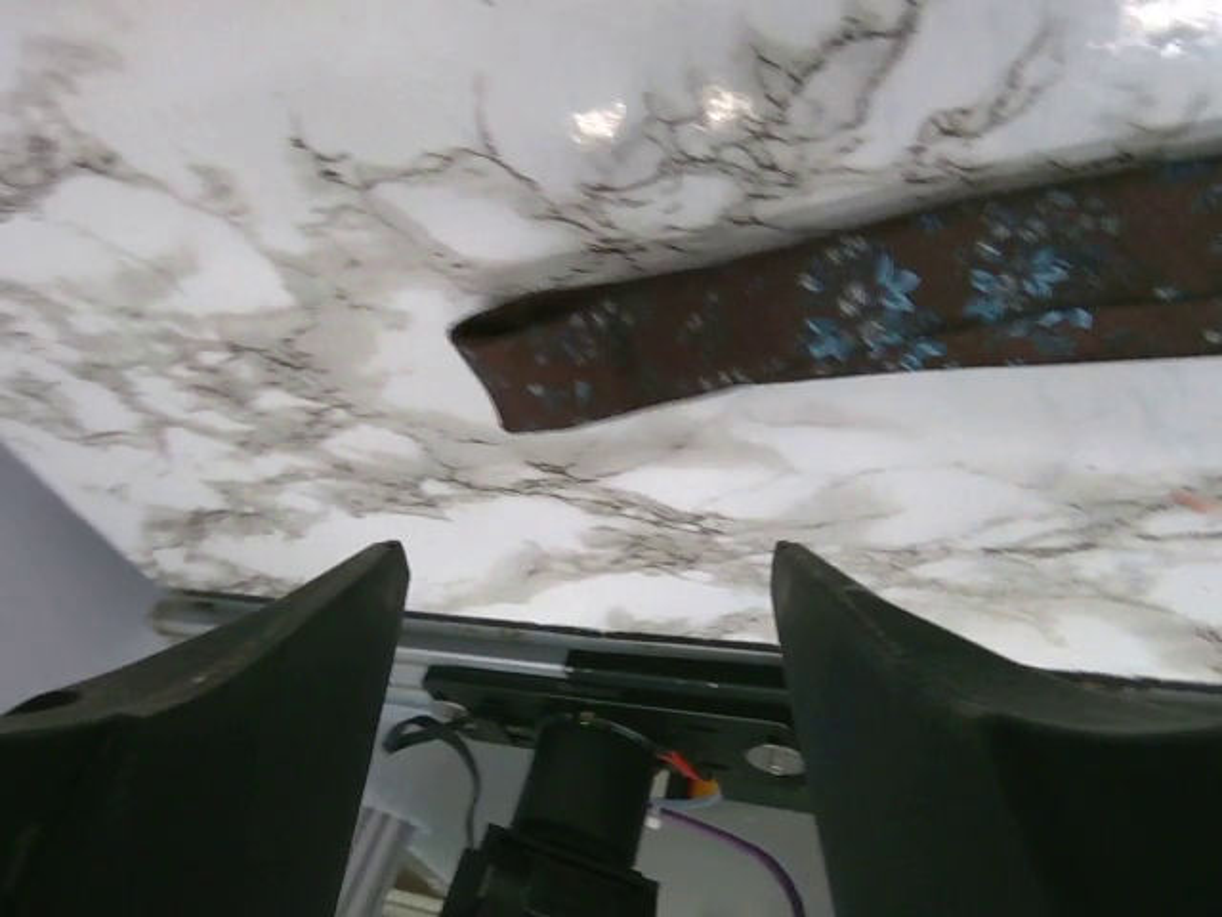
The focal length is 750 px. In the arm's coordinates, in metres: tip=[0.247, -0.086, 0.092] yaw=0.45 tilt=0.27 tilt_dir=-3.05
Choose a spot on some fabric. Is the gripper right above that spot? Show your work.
Fabric: at (1089, 268)
Where the gripper would land: (651, 377)
Gap right in the picture ~ 0.089 m
Gap up in the picture ~ 0.040 m
Picture right, in the arm's axes = (cos(yaw), sin(yaw)) = (cos(0.45), sin(0.45)) = (0.900, 0.435)
Picture up, in the arm's axes = (-sin(yaw), cos(yaw)) = (-0.435, 0.900)
Move = gap right * picture right + gap up * picture up = 0.089 * (0.900, 0.435) + 0.040 * (-0.435, 0.900) = (0.063, 0.075) m
New position = tip + move = (0.247, -0.086) + (0.063, 0.075) = (0.310, -0.011) m
Distance to move = sqrt(0.063**2 + 0.075**2) = 0.098 m
Lined up (within 0.02 m)? 0.098 >= 0.02, so no
